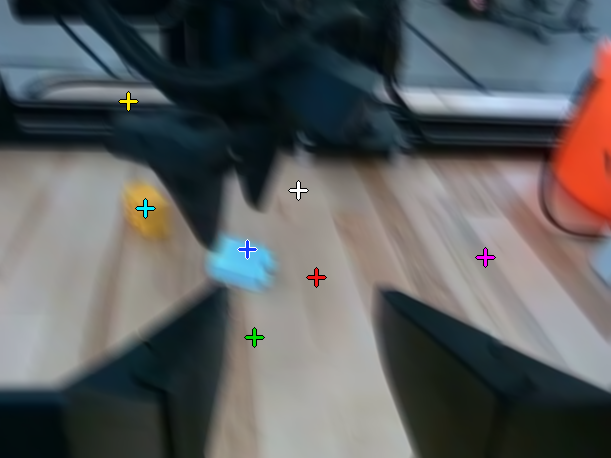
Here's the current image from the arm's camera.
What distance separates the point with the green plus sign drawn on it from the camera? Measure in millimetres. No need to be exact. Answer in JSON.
{"estimate_mm": 284}

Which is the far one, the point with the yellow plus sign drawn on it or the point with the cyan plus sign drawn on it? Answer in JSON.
{"estimate": "point with the yellow plus sign drawn on it"}

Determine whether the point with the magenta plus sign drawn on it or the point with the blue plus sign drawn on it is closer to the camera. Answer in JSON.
{"estimate": "point with the blue plus sign drawn on it"}

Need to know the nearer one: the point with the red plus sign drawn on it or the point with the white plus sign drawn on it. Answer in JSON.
{"estimate": "point with the red plus sign drawn on it"}

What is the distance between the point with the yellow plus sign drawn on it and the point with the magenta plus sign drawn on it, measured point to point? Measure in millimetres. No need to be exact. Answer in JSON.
{"estimate_mm": 393}

